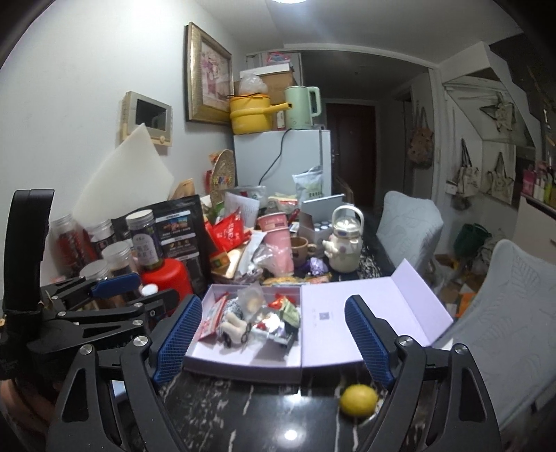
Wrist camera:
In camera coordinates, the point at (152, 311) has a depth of 13.6 cm.
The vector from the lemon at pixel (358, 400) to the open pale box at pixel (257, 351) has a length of 22.0 cm.
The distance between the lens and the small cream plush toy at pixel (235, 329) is 38.7 cm.
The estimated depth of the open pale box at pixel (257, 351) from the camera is 38.2 cm.
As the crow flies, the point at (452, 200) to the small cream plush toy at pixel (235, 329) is 210.6 cm.
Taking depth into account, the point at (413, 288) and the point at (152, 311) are 44.6 cm apart.
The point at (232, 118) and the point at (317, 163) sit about 51.2 cm from each other.
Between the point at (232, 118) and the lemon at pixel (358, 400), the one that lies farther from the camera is the point at (232, 118).
